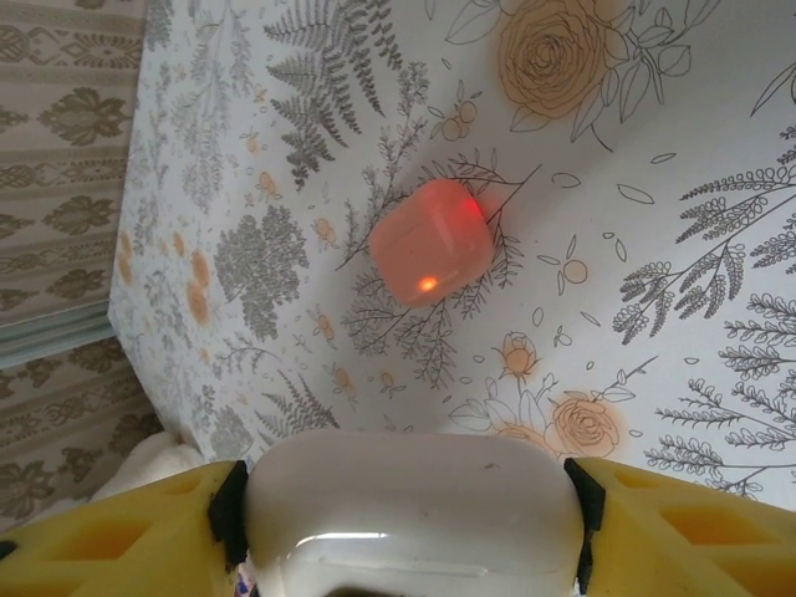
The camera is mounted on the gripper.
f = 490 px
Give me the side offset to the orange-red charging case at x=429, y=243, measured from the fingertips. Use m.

right 0.011

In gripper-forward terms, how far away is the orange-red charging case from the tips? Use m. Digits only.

0.119

